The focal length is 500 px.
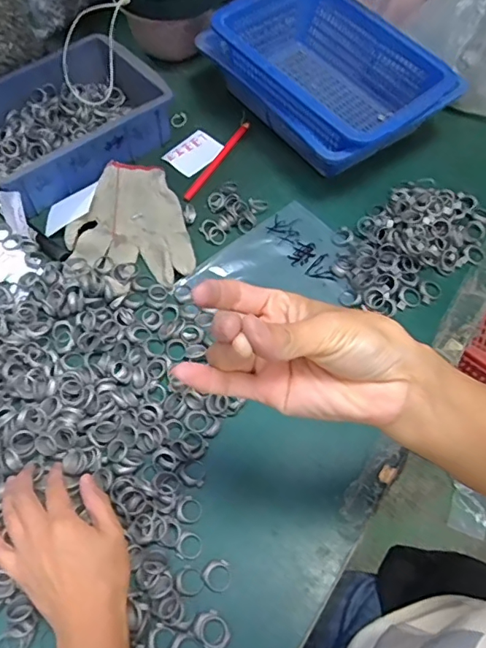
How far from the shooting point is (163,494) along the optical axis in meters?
0.441

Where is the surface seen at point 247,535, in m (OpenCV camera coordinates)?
(0.004, 0.181, 0.432)

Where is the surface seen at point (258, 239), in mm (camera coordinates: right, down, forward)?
(18, -100, 594)

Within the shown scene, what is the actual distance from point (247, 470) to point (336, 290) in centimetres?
22.3

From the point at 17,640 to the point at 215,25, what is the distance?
67.2cm

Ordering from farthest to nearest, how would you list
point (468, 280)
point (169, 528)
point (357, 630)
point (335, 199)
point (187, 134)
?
point (187, 134), point (335, 199), point (468, 280), point (357, 630), point (169, 528)

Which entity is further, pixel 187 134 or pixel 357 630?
pixel 187 134

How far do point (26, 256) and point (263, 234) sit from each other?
0.911 feet

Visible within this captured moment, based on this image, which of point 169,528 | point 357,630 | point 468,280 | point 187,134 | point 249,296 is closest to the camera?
point 249,296

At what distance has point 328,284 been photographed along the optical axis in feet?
1.851

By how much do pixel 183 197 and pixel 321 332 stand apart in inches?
16.90

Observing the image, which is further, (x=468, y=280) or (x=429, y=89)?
(x=429, y=89)

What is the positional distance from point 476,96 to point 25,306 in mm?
636

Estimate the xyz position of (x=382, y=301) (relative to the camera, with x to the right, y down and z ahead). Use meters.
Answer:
(0.149, -0.024, 0.542)

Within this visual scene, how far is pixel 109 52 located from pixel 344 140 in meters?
0.366

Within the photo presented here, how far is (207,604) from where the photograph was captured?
40.2 centimetres

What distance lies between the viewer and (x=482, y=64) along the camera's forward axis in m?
0.691

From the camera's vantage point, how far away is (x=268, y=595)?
1.345 ft

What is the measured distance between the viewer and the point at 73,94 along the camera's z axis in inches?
26.79

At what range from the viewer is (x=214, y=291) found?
251mm

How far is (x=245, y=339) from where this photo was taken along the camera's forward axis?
8.84 inches

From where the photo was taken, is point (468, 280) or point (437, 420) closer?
point (437, 420)

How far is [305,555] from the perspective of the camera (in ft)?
1.396
